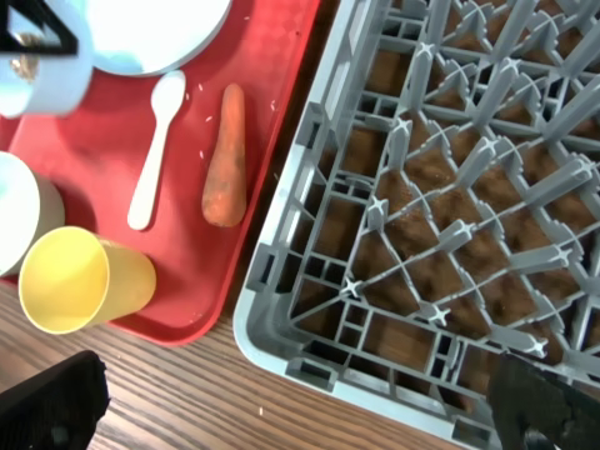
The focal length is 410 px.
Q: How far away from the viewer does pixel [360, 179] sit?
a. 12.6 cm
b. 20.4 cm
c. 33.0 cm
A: c. 33.0 cm
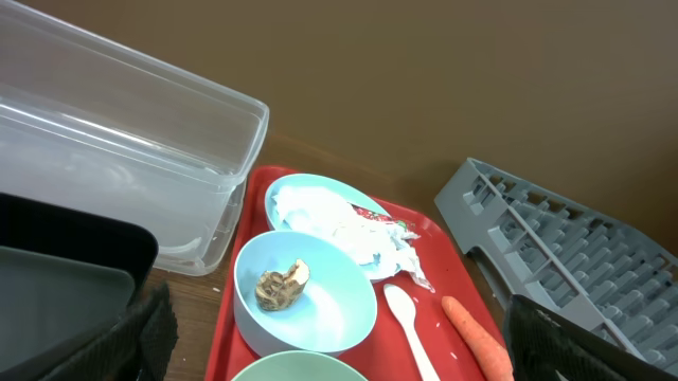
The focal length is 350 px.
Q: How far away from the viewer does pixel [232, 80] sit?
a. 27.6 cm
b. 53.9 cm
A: b. 53.9 cm
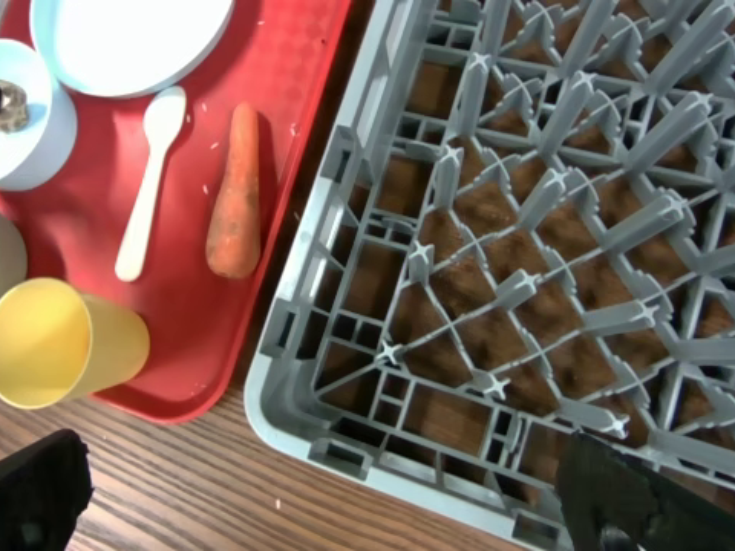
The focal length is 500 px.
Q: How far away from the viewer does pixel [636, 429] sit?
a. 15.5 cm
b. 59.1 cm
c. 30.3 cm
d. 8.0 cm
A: c. 30.3 cm
